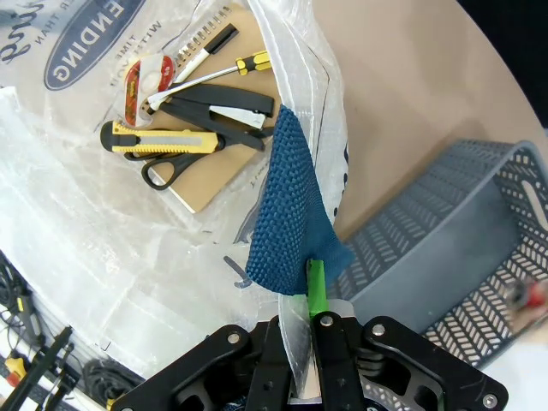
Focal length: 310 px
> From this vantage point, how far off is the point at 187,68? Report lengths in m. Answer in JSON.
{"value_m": 0.298}
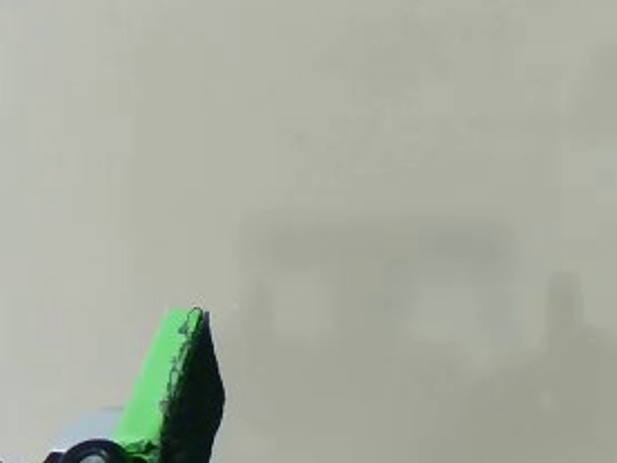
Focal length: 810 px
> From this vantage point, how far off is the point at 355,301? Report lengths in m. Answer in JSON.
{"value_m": 0.254}
